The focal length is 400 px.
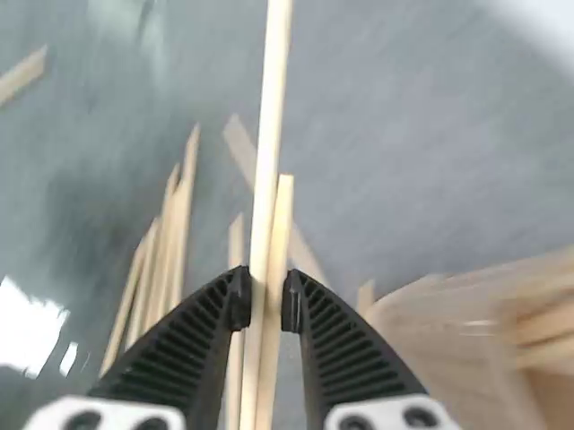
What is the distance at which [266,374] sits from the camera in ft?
0.449

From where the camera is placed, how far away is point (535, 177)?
34.3cm

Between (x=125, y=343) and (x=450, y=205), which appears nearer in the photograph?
(x=125, y=343)

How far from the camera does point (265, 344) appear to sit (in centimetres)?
13.5

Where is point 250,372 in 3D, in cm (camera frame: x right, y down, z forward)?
(-1.5, 5.2, 13.4)

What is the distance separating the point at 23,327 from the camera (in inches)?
10.78

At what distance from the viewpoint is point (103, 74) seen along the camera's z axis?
318mm

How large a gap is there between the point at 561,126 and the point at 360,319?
1.141 ft

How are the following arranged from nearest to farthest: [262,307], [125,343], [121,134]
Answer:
[262,307] → [125,343] → [121,134]

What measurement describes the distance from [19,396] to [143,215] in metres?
0.142

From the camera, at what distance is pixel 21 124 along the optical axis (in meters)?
0.304

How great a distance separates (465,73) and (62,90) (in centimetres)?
33.2

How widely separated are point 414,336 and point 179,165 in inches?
8.13

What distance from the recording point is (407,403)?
0.250ft

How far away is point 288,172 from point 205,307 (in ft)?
0.712

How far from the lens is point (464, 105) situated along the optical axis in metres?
0.349

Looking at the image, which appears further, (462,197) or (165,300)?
(462,197)

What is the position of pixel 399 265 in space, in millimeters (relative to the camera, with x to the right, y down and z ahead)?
(80, 39, 314)

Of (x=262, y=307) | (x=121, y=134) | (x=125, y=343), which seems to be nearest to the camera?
(x=262, y=307)

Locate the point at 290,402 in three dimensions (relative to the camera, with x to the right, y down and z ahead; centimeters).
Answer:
(-0.4, 13.1, 28.3)

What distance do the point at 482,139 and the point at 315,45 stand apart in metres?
0.163

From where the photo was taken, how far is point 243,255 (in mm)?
301

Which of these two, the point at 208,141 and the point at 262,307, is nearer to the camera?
the point at 262,307
